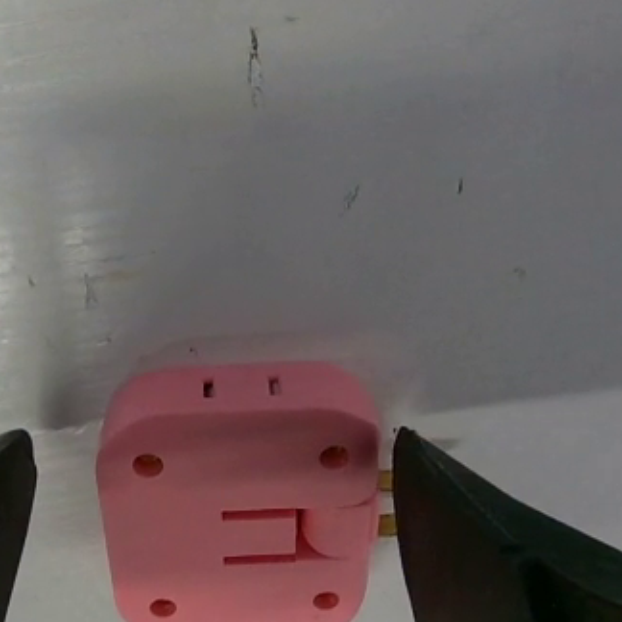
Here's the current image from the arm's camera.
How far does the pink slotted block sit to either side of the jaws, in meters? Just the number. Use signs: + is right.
0.005
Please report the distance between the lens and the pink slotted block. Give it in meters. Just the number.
0.146
